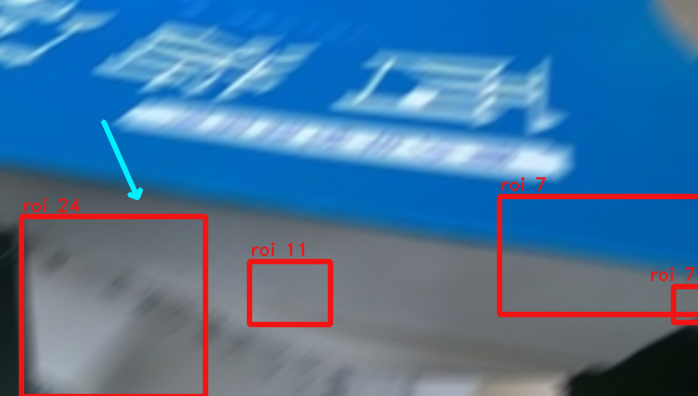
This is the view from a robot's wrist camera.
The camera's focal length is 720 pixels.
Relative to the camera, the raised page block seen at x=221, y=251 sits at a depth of 2.9 inches.
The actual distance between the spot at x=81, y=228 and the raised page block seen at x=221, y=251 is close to 0.8 inches.
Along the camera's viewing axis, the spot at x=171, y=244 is 3.0 inches out.
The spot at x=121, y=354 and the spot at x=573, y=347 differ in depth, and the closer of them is the spot at x=573, y=347.
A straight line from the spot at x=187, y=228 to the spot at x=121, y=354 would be 3.3 inches long.
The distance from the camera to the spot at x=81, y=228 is 3.2 inches.
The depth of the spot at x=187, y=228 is 2.9 inches.
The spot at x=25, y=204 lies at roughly 3.3 inches from the camera.
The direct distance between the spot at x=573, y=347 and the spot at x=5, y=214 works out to 2.7 inches.
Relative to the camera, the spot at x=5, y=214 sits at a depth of 3.4 inches.
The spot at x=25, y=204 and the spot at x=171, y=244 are 0.8 inches apart.
